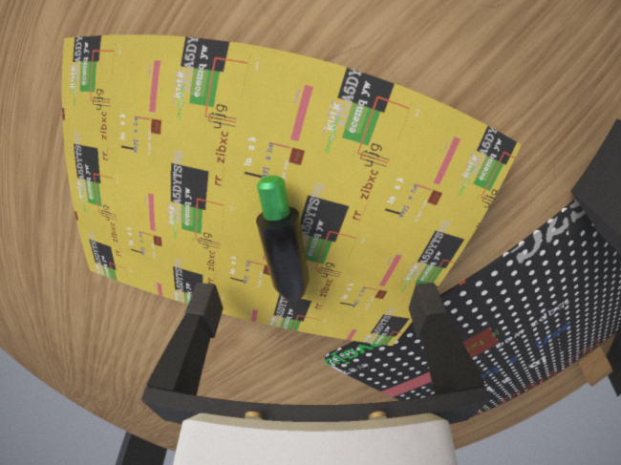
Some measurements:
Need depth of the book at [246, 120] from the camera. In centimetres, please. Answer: 9
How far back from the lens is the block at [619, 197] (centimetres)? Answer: 7
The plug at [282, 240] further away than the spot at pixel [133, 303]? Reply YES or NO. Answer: NO
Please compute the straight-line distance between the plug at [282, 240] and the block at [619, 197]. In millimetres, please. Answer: 148
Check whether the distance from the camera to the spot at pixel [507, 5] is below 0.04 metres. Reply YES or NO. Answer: NO
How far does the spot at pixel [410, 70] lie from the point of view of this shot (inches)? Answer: 3
